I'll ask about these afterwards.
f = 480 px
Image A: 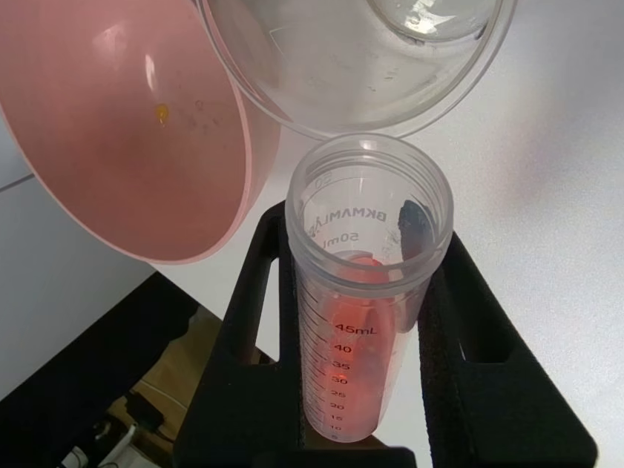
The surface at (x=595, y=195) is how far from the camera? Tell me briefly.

Depth: 8.2 inches.

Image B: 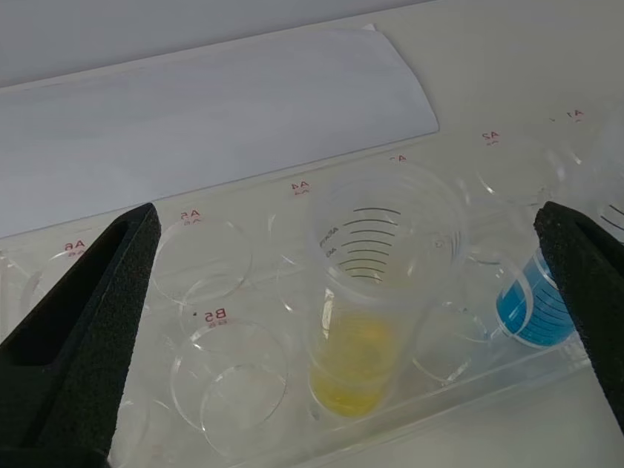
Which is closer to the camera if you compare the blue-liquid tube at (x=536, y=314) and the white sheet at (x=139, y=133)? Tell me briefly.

Going with the blue-liquid tube.

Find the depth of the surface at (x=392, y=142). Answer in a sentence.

It's roughly 10.7 inches from the lens.

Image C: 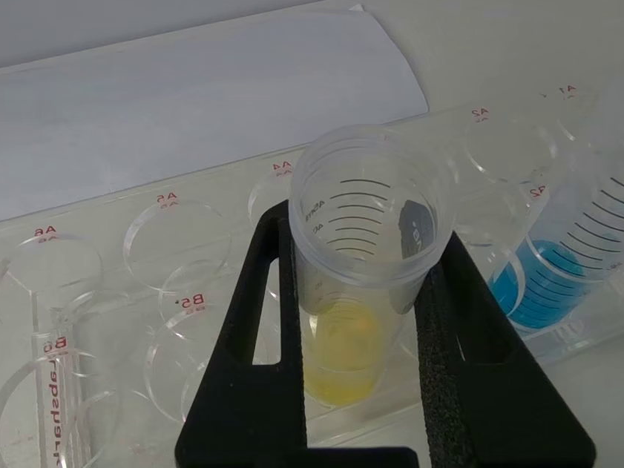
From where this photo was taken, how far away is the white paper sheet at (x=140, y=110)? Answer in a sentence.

The white paper sheet at (x=140, y=110) sits about 10.3 inches away.

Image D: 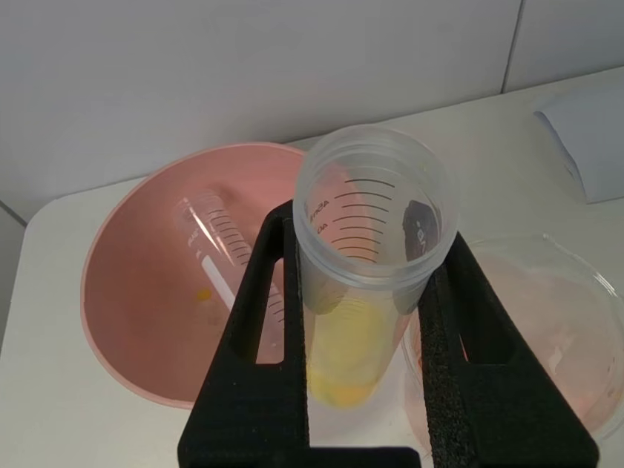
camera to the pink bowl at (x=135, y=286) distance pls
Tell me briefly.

10.8 inches, roughly.

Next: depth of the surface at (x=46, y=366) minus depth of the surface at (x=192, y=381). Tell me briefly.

Something like 1.8 inches.

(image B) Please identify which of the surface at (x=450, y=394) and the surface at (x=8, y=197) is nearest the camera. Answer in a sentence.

The nearer one is the surface at (x=450, y=394).

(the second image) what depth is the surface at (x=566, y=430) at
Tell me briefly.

Looks like 7.5 inches.

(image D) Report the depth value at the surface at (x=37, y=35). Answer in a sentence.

It's about 10.5 inches away.

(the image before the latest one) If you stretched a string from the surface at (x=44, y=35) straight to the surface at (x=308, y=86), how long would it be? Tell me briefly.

About 6.3 inches, straight-line.

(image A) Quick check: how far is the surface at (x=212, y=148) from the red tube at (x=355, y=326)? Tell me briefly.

approx 7.8 inches

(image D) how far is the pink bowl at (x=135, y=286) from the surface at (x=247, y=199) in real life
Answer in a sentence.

I'd say 3.3 inches.

